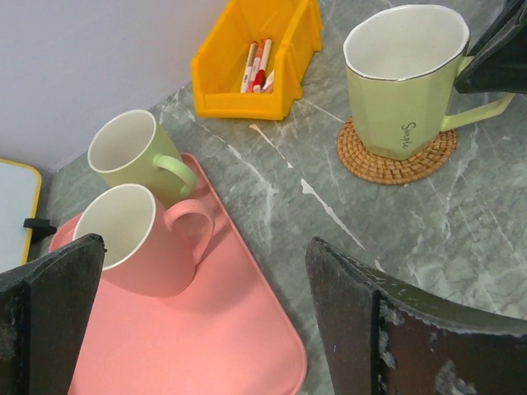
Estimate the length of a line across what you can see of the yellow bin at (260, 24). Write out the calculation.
Actual size ≈ 14.8 cm
Edge pixels: (193, 60), (310, 60)
Size in pixels = 310 − 193 = 117 px
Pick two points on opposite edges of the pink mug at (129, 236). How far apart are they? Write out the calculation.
Actual size ≈ 12.0 cm
Edge pixels: (78, 222), (202, 256)
Size in pixels = √((202 − 78)² + (256 − 222)²) = 129 px
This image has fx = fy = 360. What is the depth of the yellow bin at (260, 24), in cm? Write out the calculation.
Depth = focal length × actual size ÷ size in pixels = 360 × 14.8 ÷ 117 = 45.5 cm
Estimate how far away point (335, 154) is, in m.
0.375
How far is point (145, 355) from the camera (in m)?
0.336
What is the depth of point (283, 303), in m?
0.312
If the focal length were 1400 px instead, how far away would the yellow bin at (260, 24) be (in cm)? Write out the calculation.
Depth = focal length × actual size ÷ size in pixels = 1400 × 14.8 ÷ 117 = 177.1 cm
